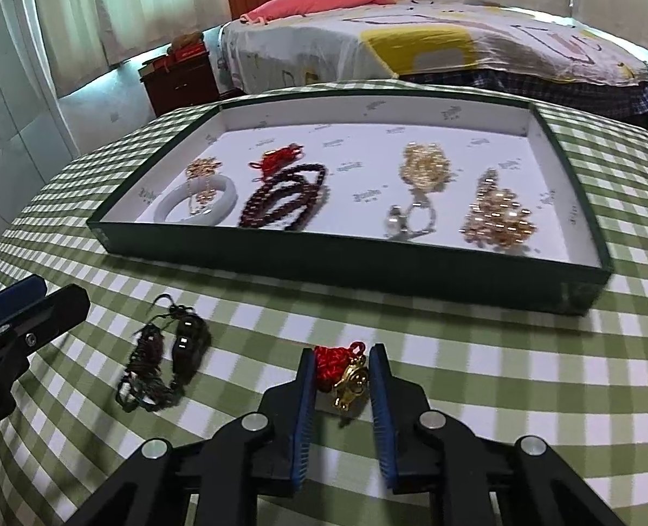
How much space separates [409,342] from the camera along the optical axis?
0.140 m

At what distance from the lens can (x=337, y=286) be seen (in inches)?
6.67

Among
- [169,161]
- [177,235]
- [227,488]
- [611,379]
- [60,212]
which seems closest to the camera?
[227,488]

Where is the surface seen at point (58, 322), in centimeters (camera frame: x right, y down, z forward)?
(-11.9, 2.4, 11.1)

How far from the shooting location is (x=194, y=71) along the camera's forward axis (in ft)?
5.692

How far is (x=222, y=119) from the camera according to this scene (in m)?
0.348

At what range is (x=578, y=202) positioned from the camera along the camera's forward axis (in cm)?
14.5

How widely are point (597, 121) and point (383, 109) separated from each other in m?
0.349

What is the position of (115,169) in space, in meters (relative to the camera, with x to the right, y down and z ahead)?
(-0.288, -0.131, 0.379)

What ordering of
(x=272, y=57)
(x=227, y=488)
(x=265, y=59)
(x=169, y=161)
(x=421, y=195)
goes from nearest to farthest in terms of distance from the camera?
1. (x=227, y=488)
2. (x=421, y=195)
3. (x=169, y=161)
4. (x=272, y=57)
5. (x=265, y=59)

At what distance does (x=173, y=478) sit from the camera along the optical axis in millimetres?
61

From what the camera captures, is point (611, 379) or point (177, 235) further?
point (177, 235)

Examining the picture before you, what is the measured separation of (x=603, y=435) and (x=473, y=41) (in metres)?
0.617

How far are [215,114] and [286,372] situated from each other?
31.2 cm

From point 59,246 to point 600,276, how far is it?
0.433 meters

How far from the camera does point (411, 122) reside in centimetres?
28.9

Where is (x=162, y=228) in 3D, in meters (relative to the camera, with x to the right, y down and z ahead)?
(-0.094, -0.020, 0.176)

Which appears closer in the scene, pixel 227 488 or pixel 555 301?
pixel 227 488

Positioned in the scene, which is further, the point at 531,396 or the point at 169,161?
the point at 169,161

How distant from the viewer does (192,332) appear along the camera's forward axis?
0.489ft

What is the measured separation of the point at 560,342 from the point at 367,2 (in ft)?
7.515

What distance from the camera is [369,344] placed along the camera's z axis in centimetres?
14.3

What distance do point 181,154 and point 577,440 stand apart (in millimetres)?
369
